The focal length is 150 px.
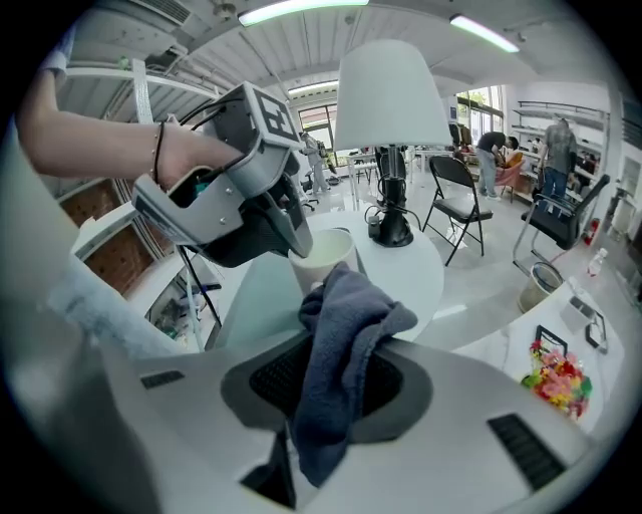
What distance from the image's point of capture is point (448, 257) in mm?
1078

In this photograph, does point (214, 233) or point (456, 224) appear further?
point (456, 224)

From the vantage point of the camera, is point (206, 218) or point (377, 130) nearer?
point (206, 218)

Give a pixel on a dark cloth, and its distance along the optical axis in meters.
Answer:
(350, 312), 0.085 meters

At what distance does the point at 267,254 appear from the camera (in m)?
0.370

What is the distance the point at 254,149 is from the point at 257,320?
22.5 centimetres

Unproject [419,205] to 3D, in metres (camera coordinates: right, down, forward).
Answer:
(1.457, -0.766, 2.059)

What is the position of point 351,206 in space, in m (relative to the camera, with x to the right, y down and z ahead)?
(0.477, -0.876, 2.639)

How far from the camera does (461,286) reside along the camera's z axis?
2.748 ft

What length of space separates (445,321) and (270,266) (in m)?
0.977

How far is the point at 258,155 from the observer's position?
8.9 cm

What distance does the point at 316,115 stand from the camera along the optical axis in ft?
12.039

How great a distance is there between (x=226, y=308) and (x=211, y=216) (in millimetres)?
232

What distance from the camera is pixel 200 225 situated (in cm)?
7.6

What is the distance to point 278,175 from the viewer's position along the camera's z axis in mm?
103

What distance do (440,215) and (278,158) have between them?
7.315ft

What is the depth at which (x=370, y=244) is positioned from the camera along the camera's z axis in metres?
0.326

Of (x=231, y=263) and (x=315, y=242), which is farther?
(x=315, y=242)
